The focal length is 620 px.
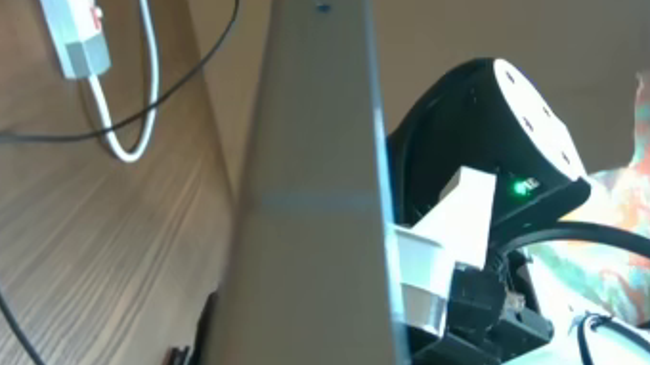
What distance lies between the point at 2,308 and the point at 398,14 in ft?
2.19

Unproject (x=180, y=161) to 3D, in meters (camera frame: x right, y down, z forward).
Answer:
(-0.182, -0.027, 0.781)

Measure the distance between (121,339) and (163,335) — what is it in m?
0.10

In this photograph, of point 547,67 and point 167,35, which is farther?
point 547,67

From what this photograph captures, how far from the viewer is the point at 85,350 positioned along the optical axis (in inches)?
19.36

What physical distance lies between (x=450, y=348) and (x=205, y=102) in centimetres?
77.6

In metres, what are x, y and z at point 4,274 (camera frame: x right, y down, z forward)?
(-0.208, 0.060, 0.401)

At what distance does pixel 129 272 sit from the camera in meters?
0.59

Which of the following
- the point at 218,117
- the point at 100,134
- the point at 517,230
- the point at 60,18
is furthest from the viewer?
the point at 218,117

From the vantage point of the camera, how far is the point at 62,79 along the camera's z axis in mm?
507

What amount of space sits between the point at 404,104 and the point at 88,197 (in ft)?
1.79

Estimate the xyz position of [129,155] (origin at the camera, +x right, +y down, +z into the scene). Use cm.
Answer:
(-19.2, -2.6, 60.5)

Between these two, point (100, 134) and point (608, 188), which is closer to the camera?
point (100, 134)

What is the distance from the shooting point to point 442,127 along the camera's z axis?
24.0 centimetres

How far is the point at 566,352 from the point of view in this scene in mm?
334

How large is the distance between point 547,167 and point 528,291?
0.12 meters

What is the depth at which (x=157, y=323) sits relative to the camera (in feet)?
2.11

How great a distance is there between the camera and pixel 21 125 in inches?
17.35

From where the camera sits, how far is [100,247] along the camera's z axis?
0.54m

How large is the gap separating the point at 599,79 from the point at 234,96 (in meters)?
0.55

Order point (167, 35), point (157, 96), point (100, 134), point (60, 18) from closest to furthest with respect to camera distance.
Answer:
1. point (60, 18)
2. point (100, 134)
3. point (157, 96)
4. point (167, 35)

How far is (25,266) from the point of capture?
42.6 cm

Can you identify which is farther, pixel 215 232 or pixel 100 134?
pixel 215 232
